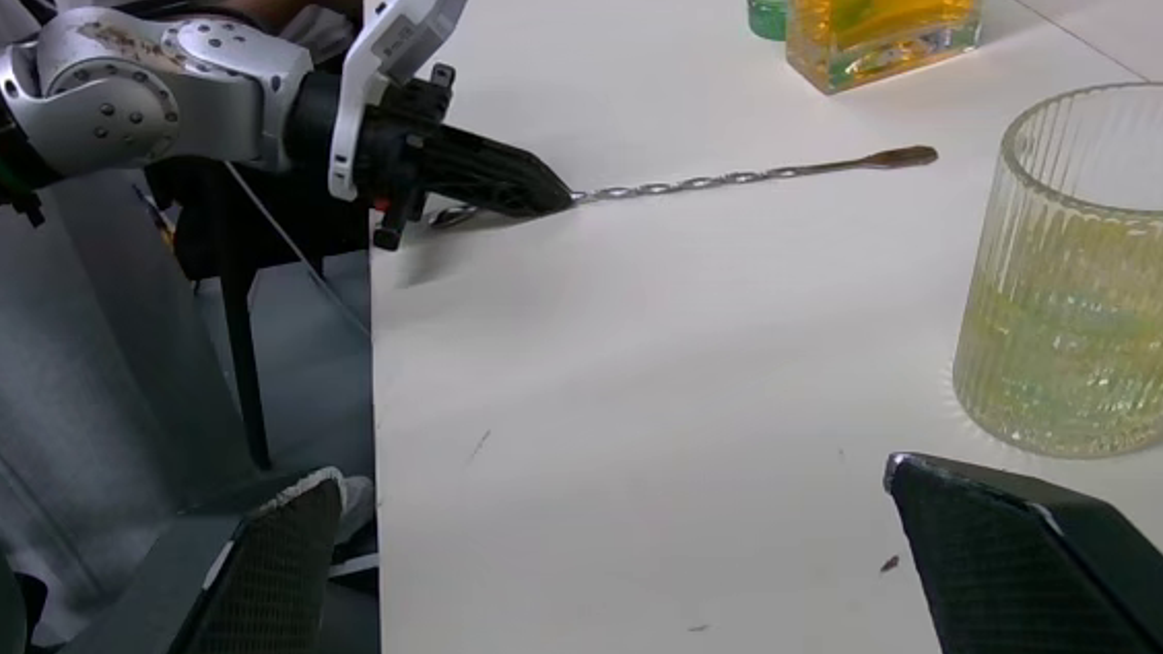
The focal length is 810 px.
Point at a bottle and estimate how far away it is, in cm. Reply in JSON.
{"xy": [877, 9], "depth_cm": 41.1}
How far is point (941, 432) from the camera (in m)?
0.284
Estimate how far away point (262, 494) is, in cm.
8.6
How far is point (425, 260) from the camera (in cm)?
41.3
